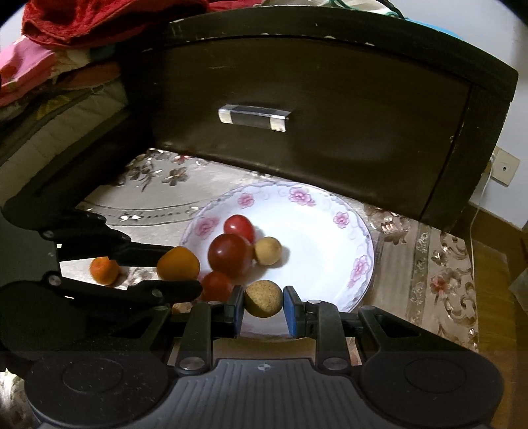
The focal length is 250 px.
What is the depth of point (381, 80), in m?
0.179
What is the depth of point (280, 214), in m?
0.275
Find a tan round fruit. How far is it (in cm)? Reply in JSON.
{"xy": [263, 295], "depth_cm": 13.6}
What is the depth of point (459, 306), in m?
0.188
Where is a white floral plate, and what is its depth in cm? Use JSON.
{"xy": [327, 261], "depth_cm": 23.3}
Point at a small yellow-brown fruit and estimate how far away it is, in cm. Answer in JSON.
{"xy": [103, 270], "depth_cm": 21.6}
